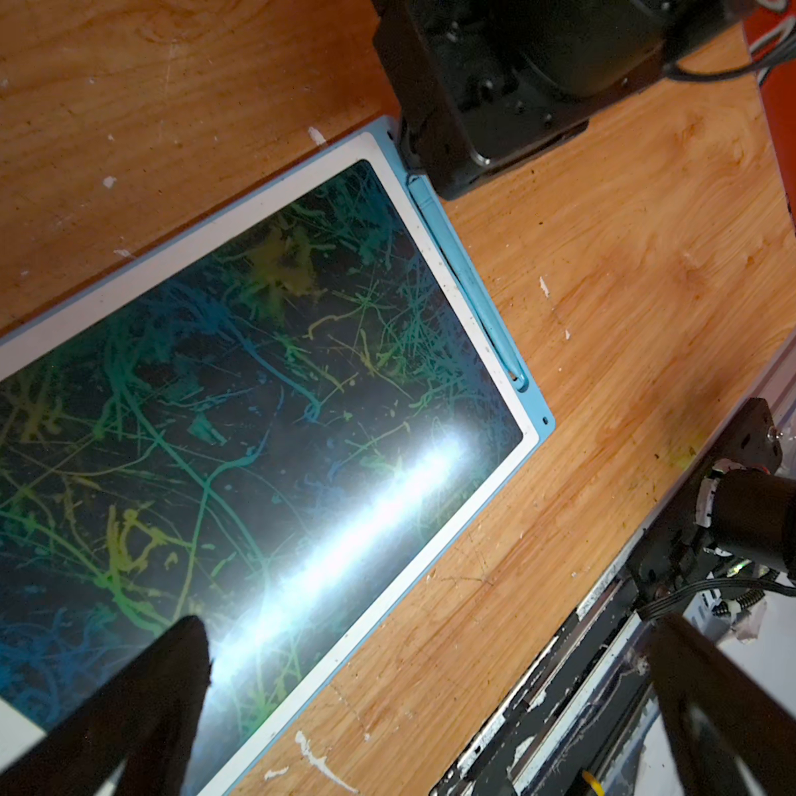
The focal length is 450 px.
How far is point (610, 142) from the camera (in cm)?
29.9
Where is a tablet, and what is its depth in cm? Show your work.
Position in the image: (231, 443)
Edges: (37, 319), (280, 733)
Size in the image = sqrt((280 - 37)^2 + (733 - 319)^2) = 480 px
Real size: about 19.4 cm
Distance = focal length * real size / size in the image = 450 * 19.4 / 480 = 18.2 cm
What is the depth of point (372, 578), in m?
0.227
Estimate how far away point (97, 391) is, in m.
0.169
